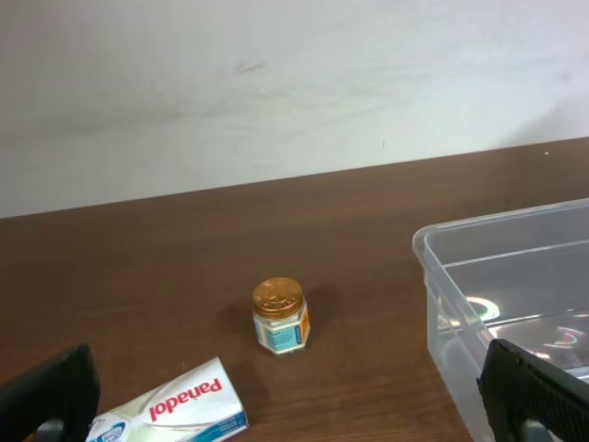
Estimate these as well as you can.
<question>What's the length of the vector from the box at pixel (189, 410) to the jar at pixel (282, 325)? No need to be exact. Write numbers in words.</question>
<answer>Nine centimetres.</answer>
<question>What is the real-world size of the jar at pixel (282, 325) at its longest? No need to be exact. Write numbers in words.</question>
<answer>Six centimetres.</answer>
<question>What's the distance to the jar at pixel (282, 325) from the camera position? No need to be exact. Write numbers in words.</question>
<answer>Thirty-one centimetres.</answer>
